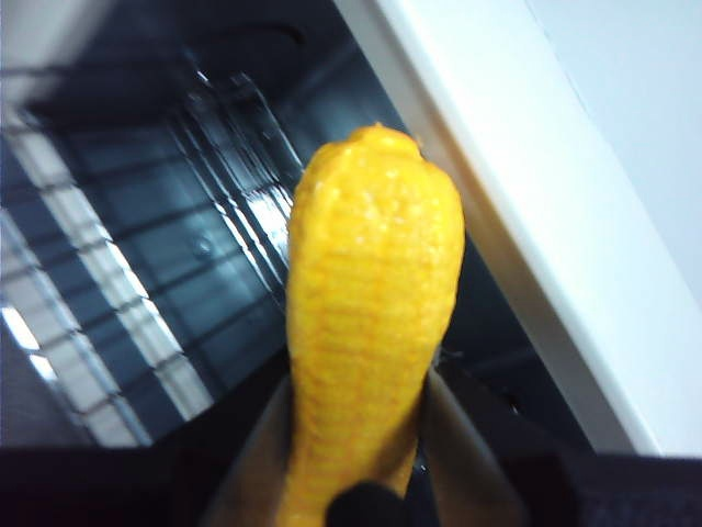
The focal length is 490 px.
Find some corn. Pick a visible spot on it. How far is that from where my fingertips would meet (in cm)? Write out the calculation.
Where the fingertips would meet: at (359, 357), depth ≈ 13.4 cm
Corn: at (376, 220), depth ≈ 9.3 cm
Forward = object depth - fingertip depth = 9.3 - 13.4 = -4.1 cm
Right of the fingertips ≈ 0.3 cm
Down from the fingertips ≈ -3.4 cm
Distance = sqrt(forward^2 + right^2 + down^2) = sqrt((-4.1)^2 + 0.3^2 + (-3.4)^2) = 5.3 cm
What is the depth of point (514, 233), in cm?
11.6
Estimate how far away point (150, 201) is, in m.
0.256
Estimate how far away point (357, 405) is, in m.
0.103
